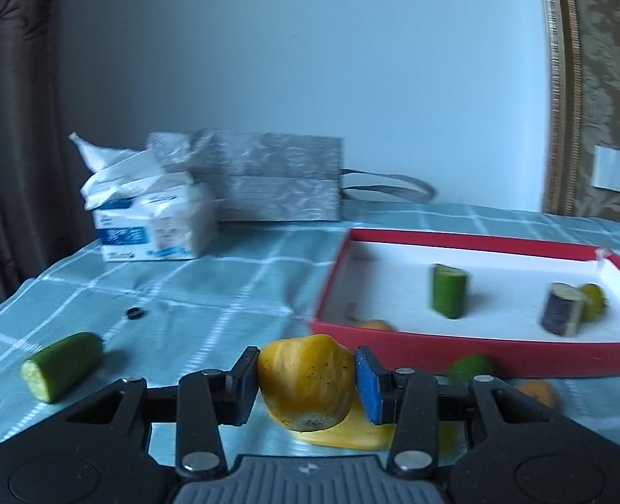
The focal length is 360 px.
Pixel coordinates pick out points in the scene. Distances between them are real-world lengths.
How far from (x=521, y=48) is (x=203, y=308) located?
79.6cm

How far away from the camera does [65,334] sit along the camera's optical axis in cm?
26.2

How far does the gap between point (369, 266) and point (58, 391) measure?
0.998 feet

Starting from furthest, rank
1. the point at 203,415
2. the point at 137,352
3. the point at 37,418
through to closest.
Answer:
the point at 137,352 → the point at 37,418 → the point at 203,415

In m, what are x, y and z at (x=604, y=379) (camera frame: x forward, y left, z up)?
(0.187, -0.216, -0.090)

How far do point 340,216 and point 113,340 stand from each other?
33.5 centimetres

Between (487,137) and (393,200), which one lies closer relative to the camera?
(393,200)

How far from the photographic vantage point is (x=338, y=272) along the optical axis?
0.323 meters

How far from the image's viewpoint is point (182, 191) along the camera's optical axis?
38.9cm

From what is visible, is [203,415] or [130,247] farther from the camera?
[130,247]

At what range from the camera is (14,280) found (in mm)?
668

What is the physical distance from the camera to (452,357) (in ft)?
0.671

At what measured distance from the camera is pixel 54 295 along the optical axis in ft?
1.065

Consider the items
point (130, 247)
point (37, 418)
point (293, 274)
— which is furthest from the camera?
point (130, 247)

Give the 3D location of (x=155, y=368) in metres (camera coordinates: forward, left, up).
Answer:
(0.230, 0.109, -0.082)

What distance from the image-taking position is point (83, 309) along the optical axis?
299 millimetres

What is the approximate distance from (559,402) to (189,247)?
1.260ft

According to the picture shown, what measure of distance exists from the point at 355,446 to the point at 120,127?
0.943m

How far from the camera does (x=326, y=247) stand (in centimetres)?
42.7

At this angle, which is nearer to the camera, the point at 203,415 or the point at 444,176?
the point at 203,415

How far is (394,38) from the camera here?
0.653m

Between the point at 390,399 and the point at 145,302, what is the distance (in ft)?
0.914

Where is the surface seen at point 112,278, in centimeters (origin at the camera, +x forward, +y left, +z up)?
(36.2, 22.0, -2.7)
